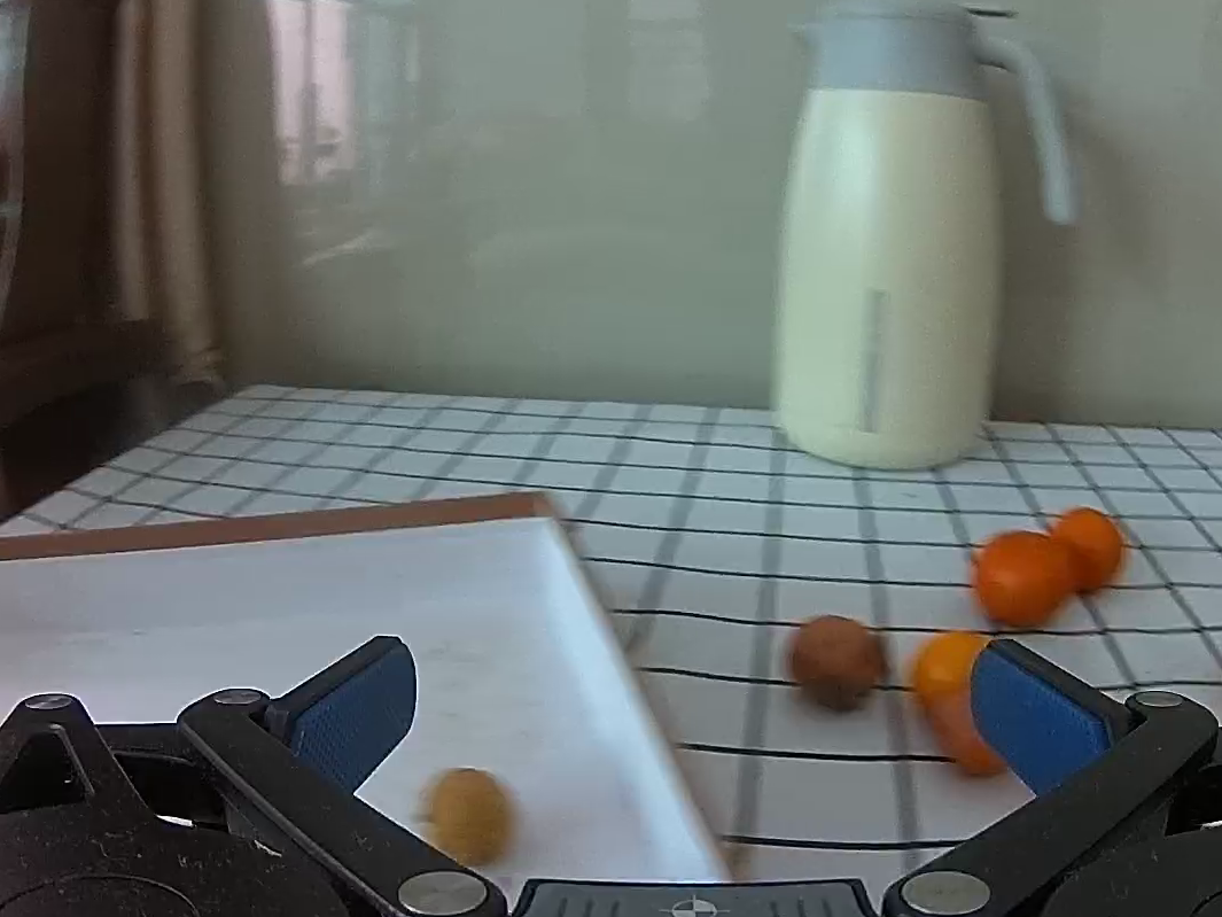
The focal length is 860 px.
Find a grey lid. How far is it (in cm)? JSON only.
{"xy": [899, 53], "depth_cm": 42.3}
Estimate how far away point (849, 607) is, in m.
0.343
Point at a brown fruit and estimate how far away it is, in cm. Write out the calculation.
Location: (837, 660)
Endpoints: (797, 626), (872, 695)
Apparent size = √((872 - 797)² + (695 - 626)²) = 102 px
Physical size ≈ 3.5 cm
Distance = focal length × physical size / apparent size = 860 × 3.5 / 102 = 29.5 cm
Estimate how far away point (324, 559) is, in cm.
30.6
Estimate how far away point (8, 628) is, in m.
0.265
